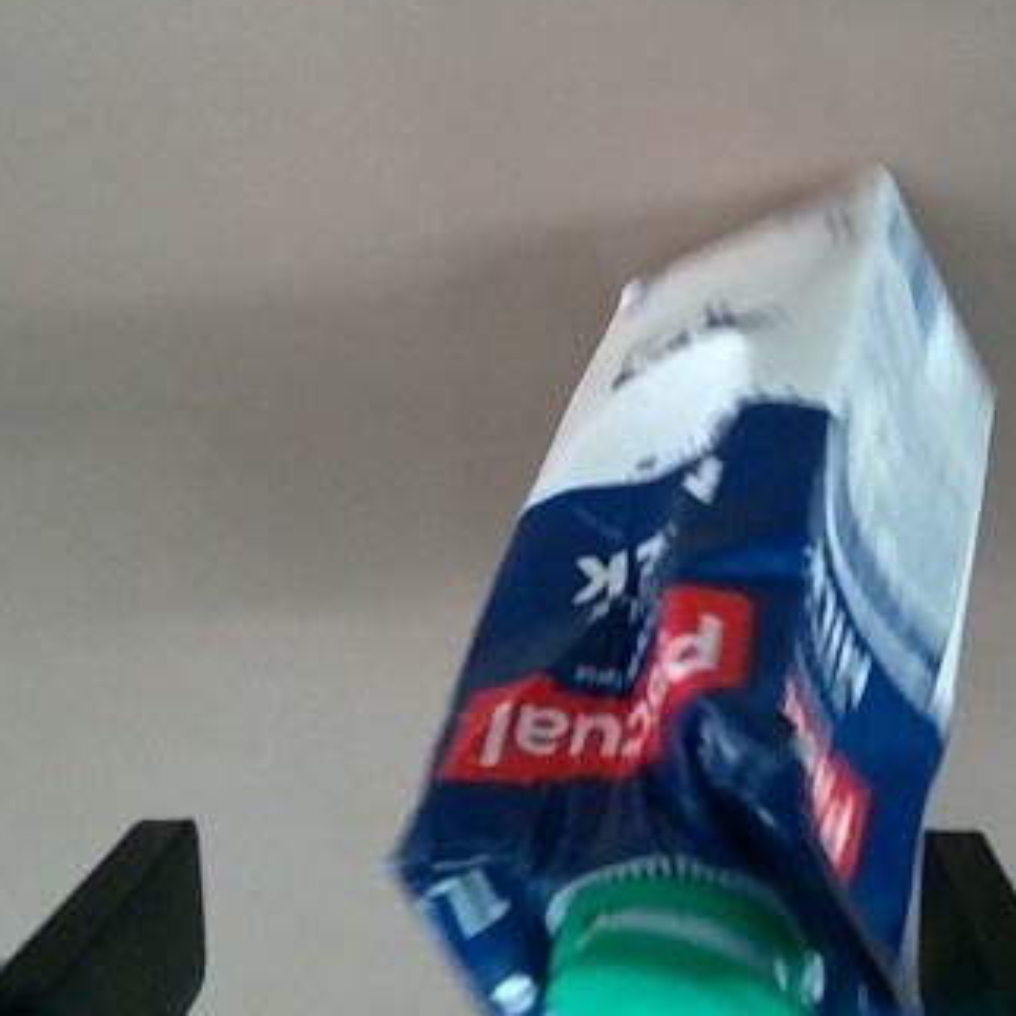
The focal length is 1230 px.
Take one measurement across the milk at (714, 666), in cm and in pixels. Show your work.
Real size ≈ 7.9 cm
Endpoints: (467, 653), (955, 680)
Apparent size = √((955 - 467)² + (680 - 653)²) = 489 px
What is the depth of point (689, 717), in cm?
15.7
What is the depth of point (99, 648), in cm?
37.5
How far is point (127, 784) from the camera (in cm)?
40.4
